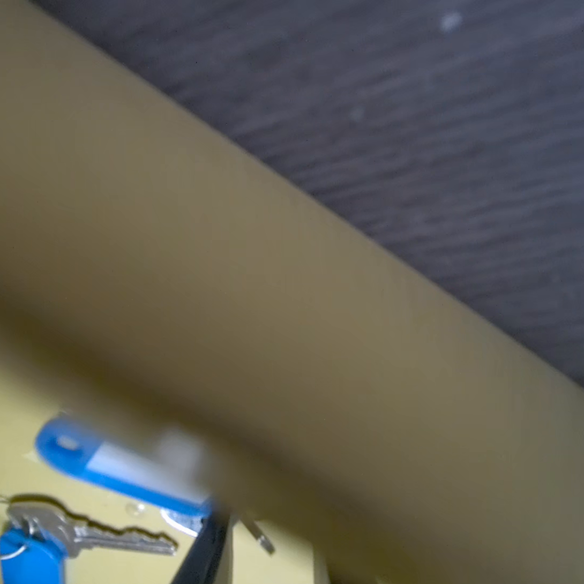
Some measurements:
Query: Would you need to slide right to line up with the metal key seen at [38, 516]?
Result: no
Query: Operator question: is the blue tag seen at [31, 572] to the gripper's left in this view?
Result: yes
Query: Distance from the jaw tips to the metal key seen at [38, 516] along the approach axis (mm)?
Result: 11 mm along the approach axis.
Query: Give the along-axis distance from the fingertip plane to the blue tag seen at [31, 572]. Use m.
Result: Close to 0.010 m.
